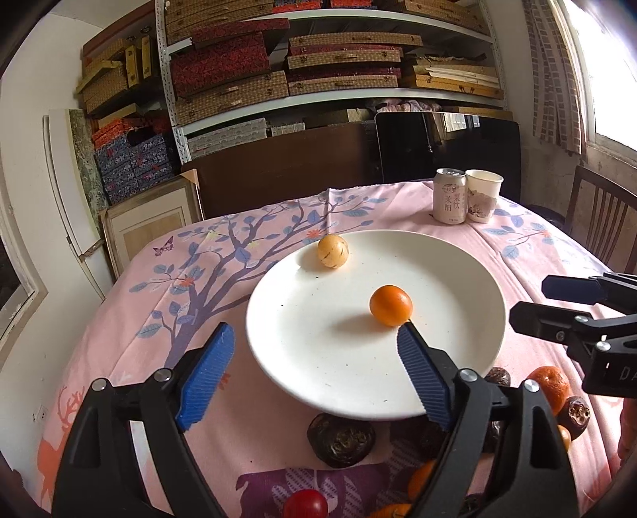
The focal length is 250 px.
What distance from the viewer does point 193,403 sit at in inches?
2.60

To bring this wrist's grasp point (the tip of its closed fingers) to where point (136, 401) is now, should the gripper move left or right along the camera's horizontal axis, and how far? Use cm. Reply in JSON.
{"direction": "left", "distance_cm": 6.1}

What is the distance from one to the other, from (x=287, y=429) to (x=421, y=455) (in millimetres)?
104

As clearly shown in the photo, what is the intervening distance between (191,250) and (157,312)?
0.581 feet

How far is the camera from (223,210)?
1106 millimetres

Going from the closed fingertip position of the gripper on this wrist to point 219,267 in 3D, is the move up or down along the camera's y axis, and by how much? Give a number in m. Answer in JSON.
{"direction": "up", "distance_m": 0.027}

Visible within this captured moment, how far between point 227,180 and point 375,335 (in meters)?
1.063

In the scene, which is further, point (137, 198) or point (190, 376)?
point (137, 198)

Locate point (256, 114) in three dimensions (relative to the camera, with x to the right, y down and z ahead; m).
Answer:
(-0.288, -0.731, 1.030)

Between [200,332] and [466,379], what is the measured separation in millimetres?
276

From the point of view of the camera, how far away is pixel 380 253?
323 mm

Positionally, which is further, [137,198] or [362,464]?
[137,198]

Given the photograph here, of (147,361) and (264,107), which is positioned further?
(264,107)

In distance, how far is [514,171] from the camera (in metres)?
1.022

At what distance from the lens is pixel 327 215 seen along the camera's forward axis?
45.9cm

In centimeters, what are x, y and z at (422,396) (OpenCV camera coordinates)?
(4.2, 5.2, 7.8)

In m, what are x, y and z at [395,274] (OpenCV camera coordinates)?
(0.100, 0.015, 0.291)

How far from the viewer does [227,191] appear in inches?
42.34

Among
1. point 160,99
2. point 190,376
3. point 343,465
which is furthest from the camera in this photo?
point 160,99

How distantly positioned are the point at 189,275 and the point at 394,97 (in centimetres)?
123.2

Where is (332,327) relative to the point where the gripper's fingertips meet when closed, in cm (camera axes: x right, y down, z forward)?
(1.7, 3.0, 10.7)

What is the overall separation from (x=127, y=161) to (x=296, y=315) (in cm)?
139.8

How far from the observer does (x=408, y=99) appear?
1.023 m

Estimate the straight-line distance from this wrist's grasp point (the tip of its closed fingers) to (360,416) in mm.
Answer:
66

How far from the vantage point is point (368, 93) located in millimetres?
951

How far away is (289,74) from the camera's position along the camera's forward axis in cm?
88.7

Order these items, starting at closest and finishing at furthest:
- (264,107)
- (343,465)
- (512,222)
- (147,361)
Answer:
(343,465) < (147,361) < (512,222) < (264,107)
